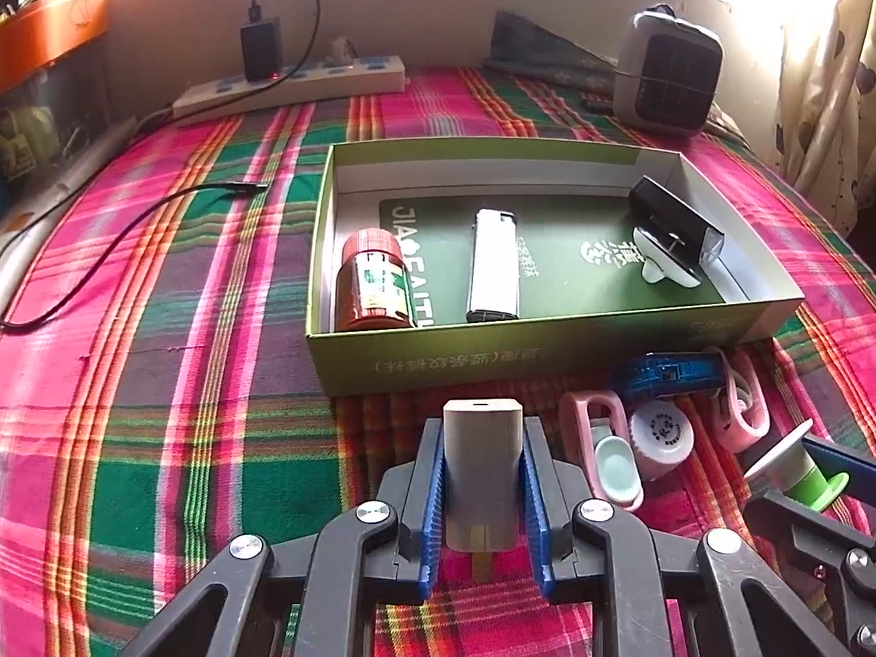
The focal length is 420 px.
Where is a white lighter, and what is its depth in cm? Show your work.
Position in the image: (494, 266)
Edge pixels: (471, 265), (519, 268)
Size in the image = √((519 − 471)² + (268 − 265)²) = 48 px
True size ≈ 2.2 cm
Distance from the camera = focal length × true size / size in the image = 420 × 2.2 / 48 = 19.3 cm
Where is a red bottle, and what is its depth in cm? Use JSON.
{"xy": [374, 290], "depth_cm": 14.4}
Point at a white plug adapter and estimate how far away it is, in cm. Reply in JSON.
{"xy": [483, 480], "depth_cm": 9.9}
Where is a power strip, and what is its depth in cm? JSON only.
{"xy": [296, 83], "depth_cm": 34.1}
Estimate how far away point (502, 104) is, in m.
0.381
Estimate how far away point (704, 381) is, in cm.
14.7
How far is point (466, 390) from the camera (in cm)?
15.9
